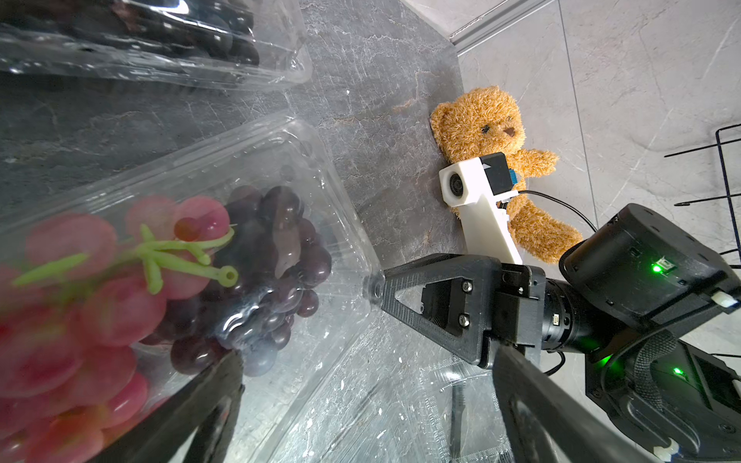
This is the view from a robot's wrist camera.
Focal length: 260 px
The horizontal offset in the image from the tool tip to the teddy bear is 16cm to the right.
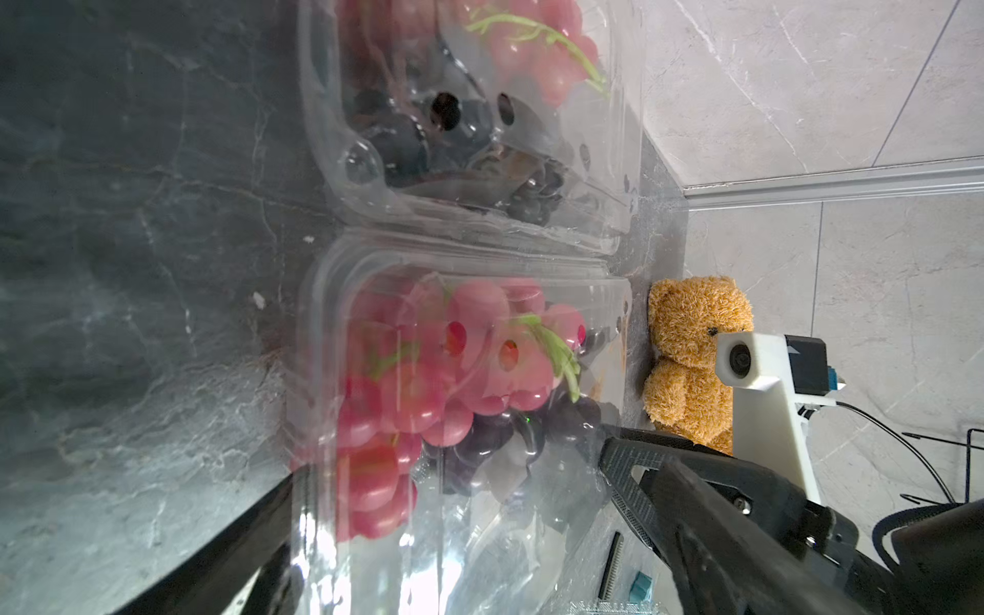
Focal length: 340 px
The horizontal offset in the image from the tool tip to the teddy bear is 25cm to the right.
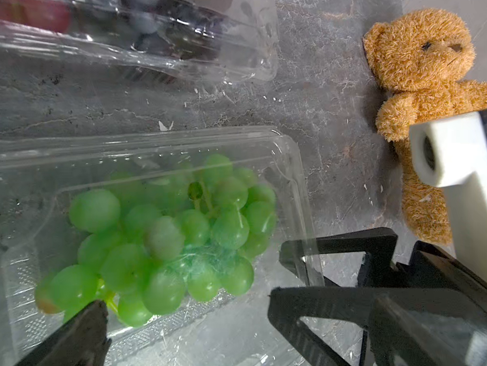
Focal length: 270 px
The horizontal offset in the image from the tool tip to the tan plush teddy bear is 24cm to the right.
